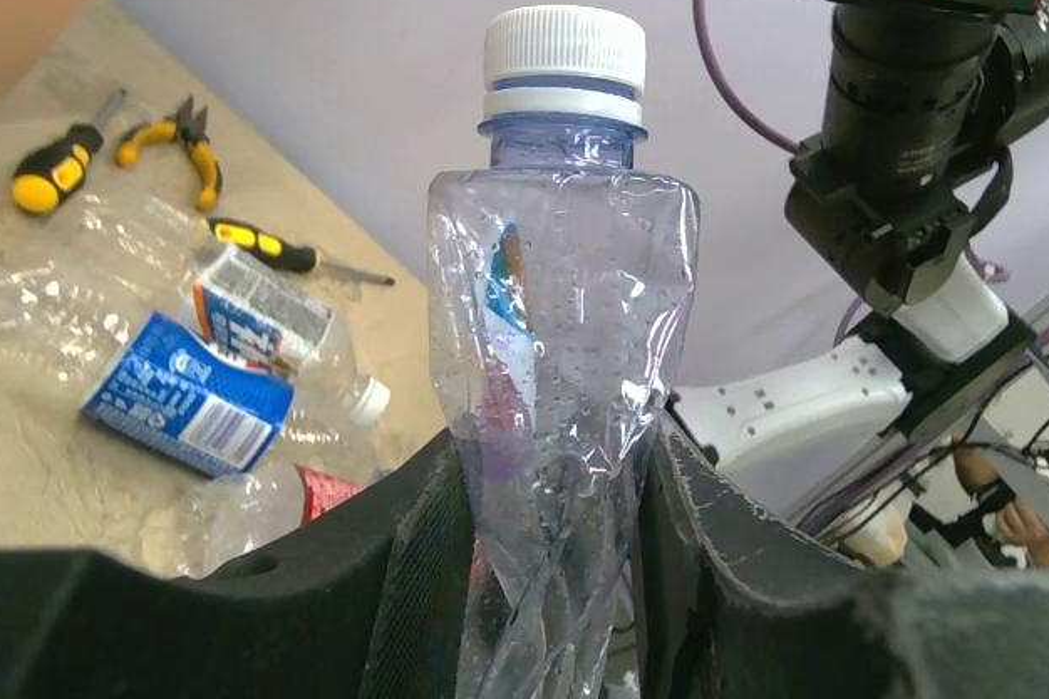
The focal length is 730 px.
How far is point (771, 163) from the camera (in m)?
0.683
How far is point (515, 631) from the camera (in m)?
0.117
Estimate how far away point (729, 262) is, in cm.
71.6
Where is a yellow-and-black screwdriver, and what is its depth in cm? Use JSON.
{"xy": [51, 171], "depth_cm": 40.2}
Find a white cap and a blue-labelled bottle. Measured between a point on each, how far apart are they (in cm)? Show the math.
White cap: at (545, 41), depth ≈ 11.3 cm
Blue-labelled bottle: at (563, 233), depth ≈ 11.4 cm
Difference in the image plane ≈ 3.0 cm
Depth difference = 11.4 - 11.3 = 0.1 cm
Distance = √(difference in the image plane² + depth difference²) = √(3.0² + 0.1²) = 3.0 cm
